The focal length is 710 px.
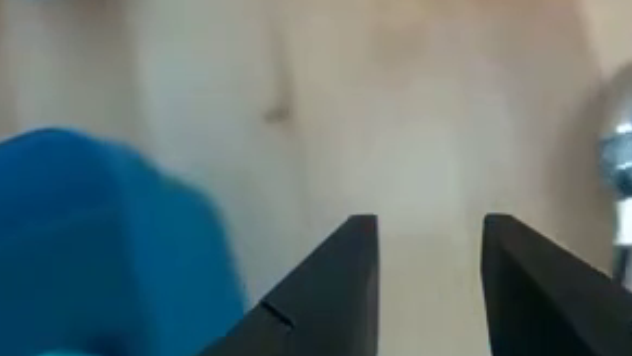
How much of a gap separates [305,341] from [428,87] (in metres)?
0.143

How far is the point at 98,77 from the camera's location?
22.9cm

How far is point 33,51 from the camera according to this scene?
235mm

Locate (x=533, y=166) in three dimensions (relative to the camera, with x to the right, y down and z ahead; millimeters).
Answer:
(61, -3, 192)

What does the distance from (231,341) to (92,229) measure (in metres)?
0.167

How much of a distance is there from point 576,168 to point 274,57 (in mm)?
94

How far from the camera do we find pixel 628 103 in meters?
0.184

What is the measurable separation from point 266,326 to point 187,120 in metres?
0.156

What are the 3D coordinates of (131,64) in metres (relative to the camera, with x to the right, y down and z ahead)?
(-0.057, -0.036, 0.226)

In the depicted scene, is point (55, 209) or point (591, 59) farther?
point (55, 209)

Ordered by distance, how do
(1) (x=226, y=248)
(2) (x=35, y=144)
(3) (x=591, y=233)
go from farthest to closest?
(1) (x=226, y=248), (3) (x=591, y=233), (2) (x=35, y=144)

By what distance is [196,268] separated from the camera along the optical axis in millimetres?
178

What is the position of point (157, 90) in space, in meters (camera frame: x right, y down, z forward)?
(-0.049, -0.028, 0.223)

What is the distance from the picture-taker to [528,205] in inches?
7.57

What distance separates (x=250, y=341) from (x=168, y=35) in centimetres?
17.0

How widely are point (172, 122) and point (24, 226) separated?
0.054m

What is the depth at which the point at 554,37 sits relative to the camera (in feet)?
0.630

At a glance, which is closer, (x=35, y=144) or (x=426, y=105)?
(x=35, y=144)

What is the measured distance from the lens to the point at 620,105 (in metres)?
0.185

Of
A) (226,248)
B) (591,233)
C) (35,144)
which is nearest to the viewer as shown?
(35,144)

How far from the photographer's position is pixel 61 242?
0.744 feet

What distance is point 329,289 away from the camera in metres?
0.079
